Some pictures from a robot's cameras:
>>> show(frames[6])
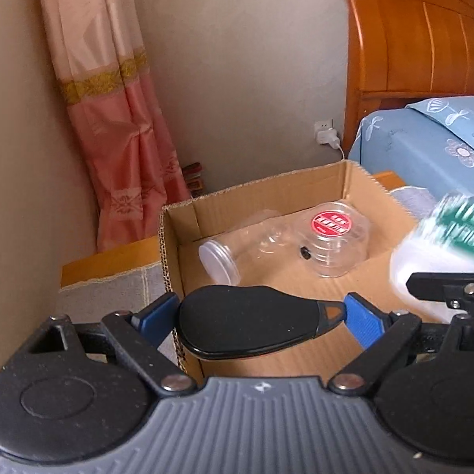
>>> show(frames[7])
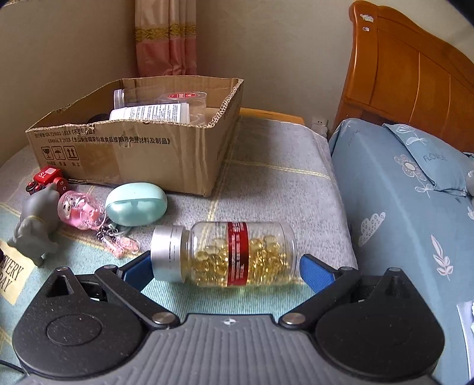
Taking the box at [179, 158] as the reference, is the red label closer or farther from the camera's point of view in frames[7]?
closer
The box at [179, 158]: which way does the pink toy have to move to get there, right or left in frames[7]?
right
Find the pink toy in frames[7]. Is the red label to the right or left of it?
right
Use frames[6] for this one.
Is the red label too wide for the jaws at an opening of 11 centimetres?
no
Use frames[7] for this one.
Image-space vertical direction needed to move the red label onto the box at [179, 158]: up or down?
up
